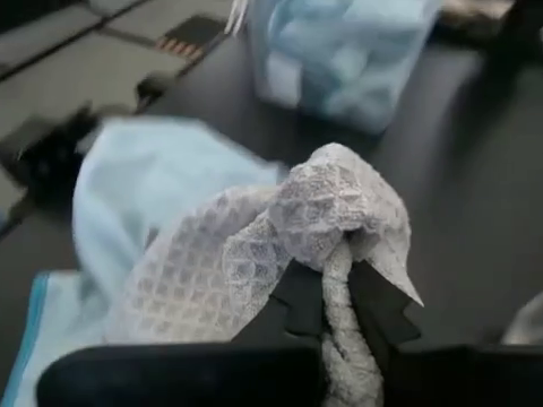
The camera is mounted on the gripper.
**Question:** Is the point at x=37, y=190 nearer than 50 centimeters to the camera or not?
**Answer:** yep

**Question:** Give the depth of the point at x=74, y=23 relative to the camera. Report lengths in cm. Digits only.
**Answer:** 226.9

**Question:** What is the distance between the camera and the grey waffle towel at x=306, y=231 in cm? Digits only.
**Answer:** 9.1

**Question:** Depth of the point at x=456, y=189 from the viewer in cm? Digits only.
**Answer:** 30.9

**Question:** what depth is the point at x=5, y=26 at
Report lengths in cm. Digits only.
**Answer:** 214.0

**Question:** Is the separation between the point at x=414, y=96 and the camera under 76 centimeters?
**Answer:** yep

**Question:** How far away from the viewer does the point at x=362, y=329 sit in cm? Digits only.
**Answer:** 7.3

